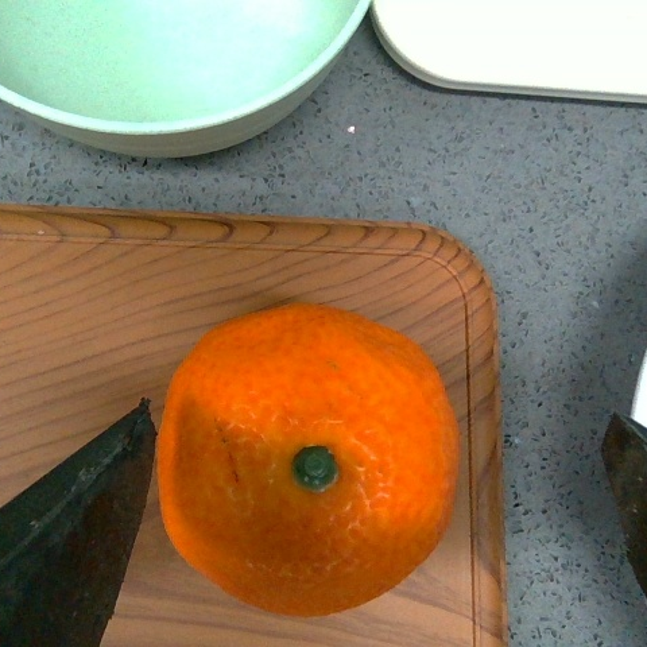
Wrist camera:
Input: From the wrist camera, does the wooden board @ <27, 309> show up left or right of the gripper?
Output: left
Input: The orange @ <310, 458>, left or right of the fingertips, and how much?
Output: 1.3 cm to the left
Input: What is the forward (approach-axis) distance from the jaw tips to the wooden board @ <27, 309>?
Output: roughly 7.2 cm
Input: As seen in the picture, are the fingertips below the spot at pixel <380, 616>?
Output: no
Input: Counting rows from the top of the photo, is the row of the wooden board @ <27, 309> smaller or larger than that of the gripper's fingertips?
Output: smaller
